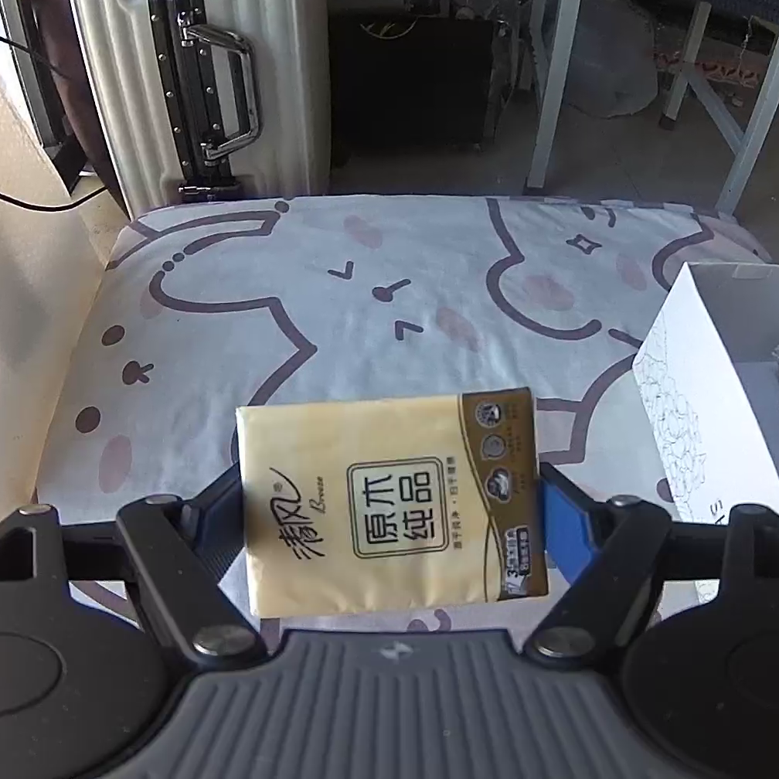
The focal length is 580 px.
Give your best guess for how wide the yellow tissue pack at (385,505) is.
Answer: About 6.7 centimeters across.
Give the depth of the white box at (706,372) relative to the camera.
Answer: Its depth is about 32.9 centimeters.
Of the cartoon-print sheet at (256,302) and the yellow tissue pack at (385,505), which one is farther from the camera?
Answer: The cartoon-print sheet, by depth.
